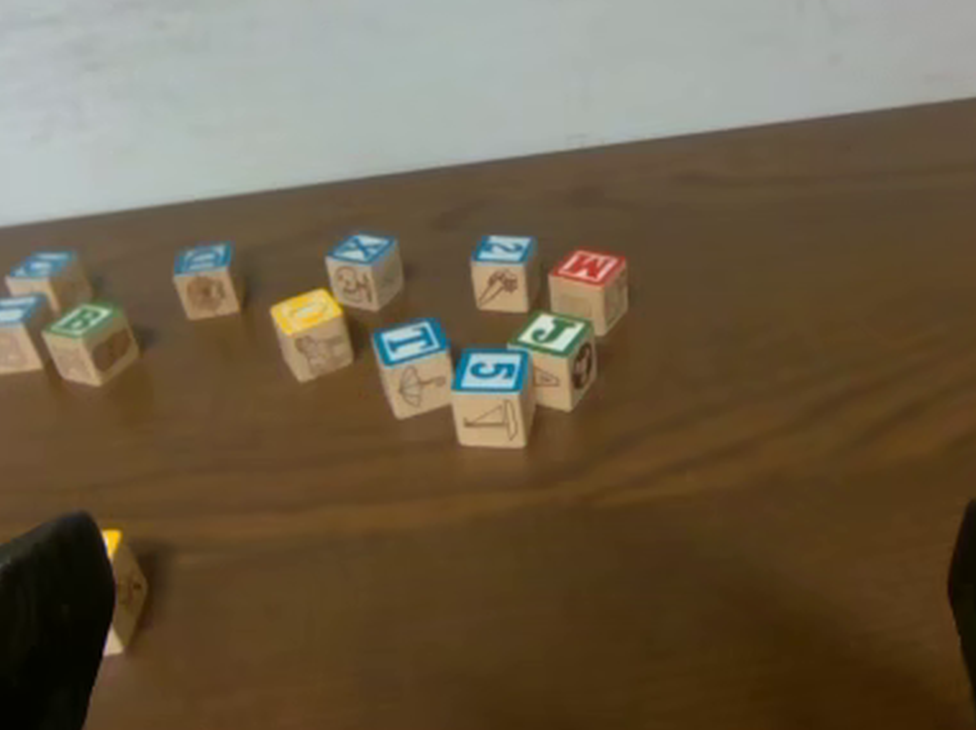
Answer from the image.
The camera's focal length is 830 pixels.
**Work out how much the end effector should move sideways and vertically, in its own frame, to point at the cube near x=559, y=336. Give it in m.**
Shift 0.018 m right and 0.103 m down.

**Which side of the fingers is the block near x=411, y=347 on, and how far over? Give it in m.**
From here, 0.048 m left.

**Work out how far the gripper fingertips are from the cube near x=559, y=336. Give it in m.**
Something like 0.275 m.

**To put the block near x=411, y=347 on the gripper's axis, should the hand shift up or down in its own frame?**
Move the gripper down.

